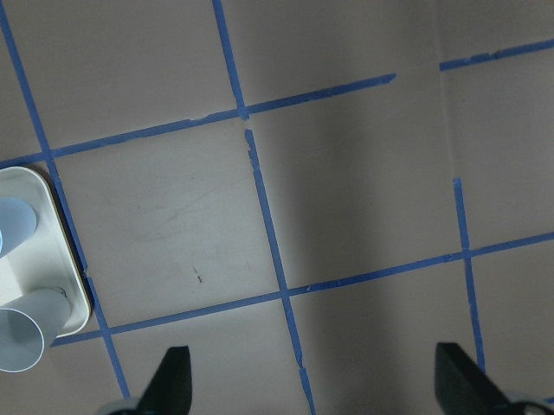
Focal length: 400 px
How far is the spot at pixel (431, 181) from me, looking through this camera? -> about 49.7 cm
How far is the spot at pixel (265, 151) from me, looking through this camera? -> about 48.3 cm
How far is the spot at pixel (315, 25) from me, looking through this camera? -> about 45.5 cm
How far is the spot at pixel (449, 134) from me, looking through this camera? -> about 48.5 cm
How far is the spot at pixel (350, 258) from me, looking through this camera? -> about 51.4 cm
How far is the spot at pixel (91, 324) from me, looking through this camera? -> about 52.3 cm
